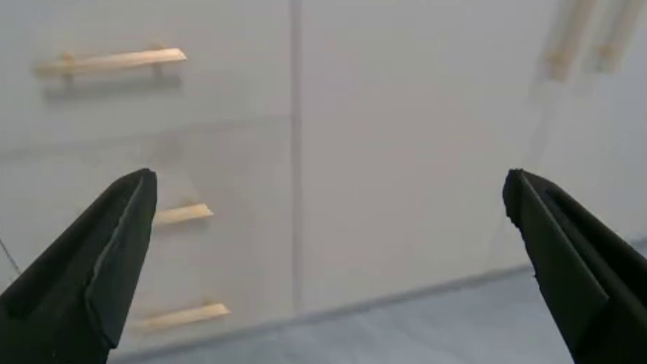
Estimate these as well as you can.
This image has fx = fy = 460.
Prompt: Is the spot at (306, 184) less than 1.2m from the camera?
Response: yes

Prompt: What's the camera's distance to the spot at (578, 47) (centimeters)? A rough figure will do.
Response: around 69cm

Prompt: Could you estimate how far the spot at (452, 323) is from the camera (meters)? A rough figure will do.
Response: around 1.06m

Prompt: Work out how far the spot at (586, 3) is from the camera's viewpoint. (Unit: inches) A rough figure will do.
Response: around 25in

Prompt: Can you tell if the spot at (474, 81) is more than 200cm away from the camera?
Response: no

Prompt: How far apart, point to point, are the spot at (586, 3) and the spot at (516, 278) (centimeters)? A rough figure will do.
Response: around 72cm

